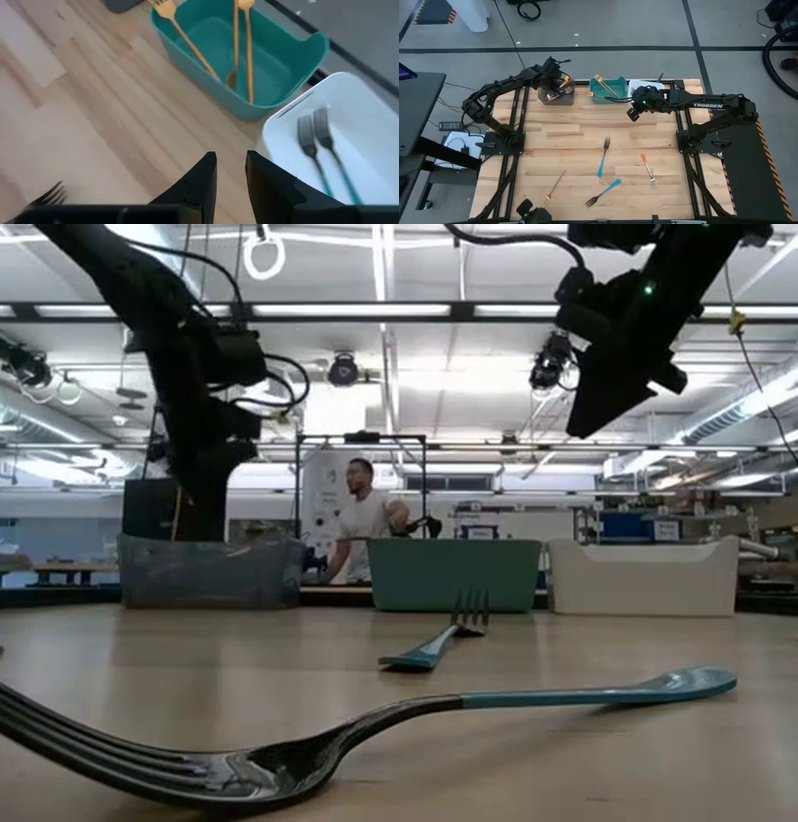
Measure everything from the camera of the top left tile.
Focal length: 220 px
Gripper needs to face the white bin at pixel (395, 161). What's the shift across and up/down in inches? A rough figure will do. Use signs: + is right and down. (8, 3)
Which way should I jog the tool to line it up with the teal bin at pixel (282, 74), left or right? right
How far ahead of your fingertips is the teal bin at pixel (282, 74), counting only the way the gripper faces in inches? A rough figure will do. 9
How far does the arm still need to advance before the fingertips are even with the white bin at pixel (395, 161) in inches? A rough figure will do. 5
